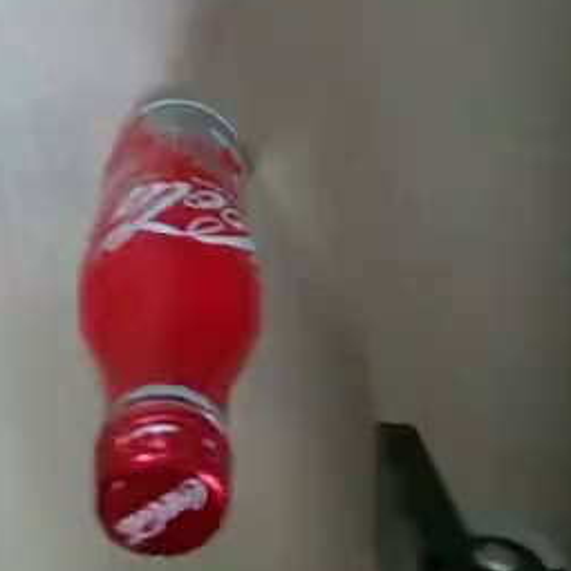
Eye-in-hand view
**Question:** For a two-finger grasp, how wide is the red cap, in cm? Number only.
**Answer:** 2.7

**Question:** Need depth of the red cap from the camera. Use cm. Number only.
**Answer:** 17.4

